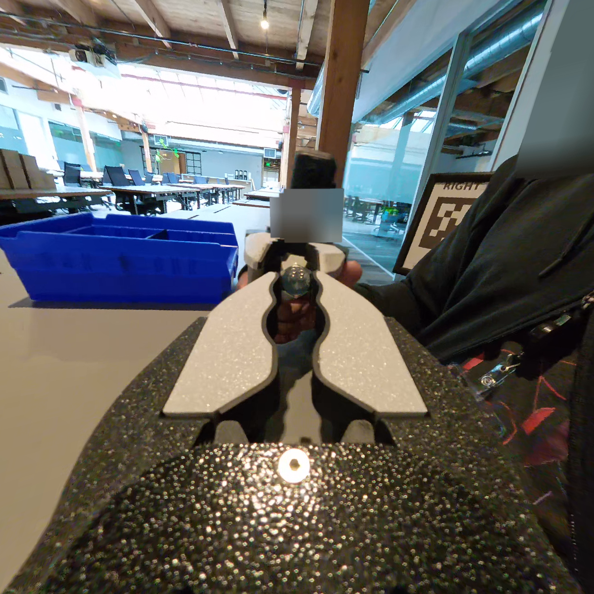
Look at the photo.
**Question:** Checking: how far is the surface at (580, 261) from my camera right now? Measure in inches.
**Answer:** 7.9

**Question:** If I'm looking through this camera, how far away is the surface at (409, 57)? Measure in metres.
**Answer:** 3.142

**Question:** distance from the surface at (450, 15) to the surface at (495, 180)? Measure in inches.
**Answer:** 141.5

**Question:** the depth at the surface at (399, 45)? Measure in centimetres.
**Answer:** 336.5

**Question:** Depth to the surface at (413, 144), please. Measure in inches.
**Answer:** 152.5

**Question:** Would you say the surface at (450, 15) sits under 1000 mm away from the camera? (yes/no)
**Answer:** No

